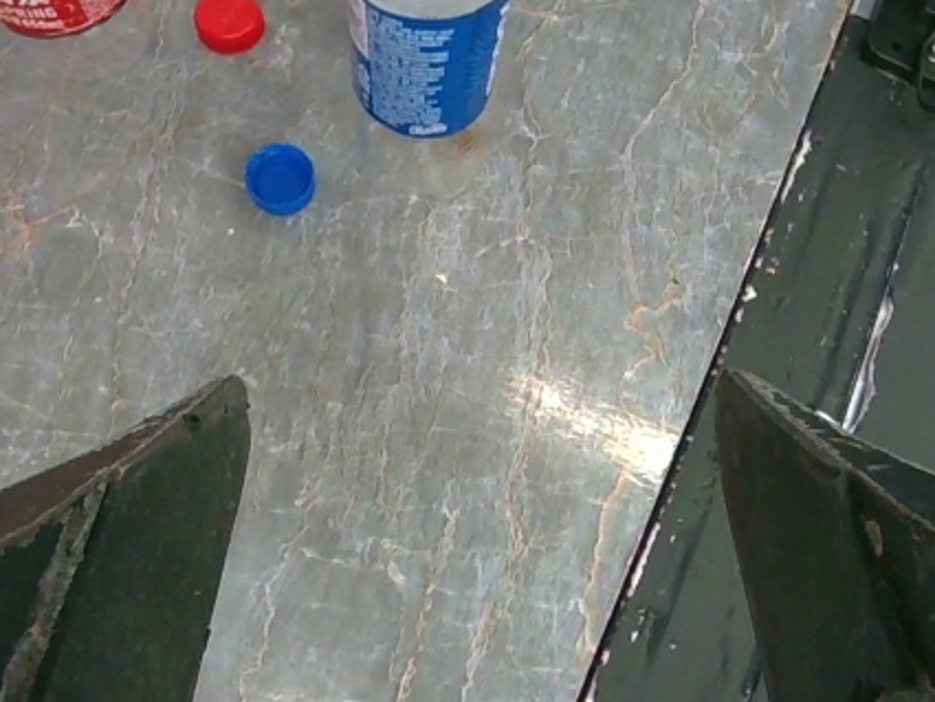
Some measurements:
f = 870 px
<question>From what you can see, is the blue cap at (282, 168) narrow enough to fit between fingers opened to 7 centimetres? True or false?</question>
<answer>true</answer>
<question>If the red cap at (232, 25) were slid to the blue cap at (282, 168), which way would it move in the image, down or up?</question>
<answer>down</answer>
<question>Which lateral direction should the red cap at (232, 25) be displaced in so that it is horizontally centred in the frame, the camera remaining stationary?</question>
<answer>right</answer>
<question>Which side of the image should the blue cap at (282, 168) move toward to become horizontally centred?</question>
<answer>right</answer>
